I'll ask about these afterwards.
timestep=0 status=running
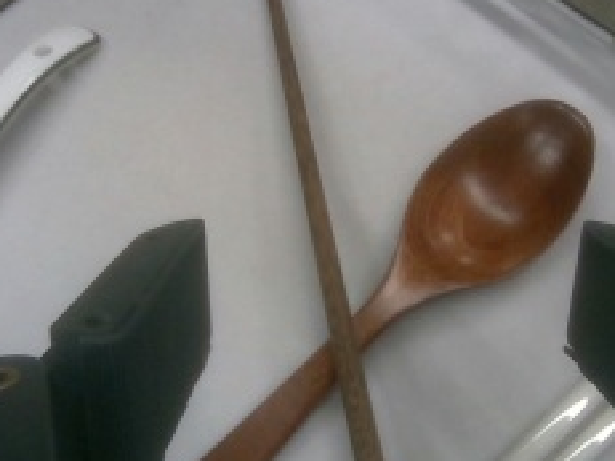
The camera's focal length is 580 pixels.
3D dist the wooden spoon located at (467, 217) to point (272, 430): 3.0 in
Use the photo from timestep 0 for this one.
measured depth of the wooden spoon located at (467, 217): 6.2 in
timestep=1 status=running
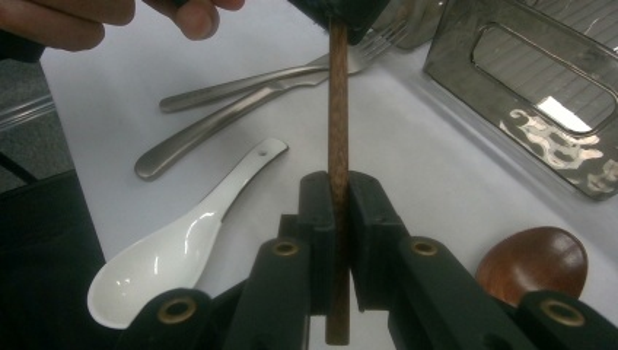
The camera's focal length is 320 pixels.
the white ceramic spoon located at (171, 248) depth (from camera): 6.4 in
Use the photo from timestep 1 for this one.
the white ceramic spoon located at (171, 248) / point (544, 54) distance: 8.9 in
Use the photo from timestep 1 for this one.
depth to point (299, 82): 9.5 in
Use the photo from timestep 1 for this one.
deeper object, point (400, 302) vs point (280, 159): point (280, 159)
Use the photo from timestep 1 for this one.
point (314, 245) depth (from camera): 2.7 in
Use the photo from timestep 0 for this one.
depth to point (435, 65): 7.7 in
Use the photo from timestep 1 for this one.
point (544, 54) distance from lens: 6.8 in
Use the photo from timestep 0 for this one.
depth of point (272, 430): 5.9 in
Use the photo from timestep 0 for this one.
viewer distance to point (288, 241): 7.0 in
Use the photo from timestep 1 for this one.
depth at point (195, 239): 6.5 in
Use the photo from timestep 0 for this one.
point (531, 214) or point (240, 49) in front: point (531, 214)
